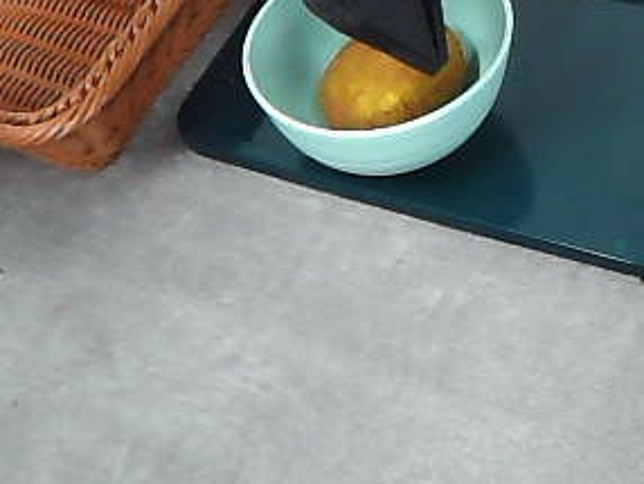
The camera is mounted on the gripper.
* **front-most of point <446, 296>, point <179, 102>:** point <446, 296>
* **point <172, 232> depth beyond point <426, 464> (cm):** 10
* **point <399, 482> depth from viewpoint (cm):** 38
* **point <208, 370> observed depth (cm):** 43
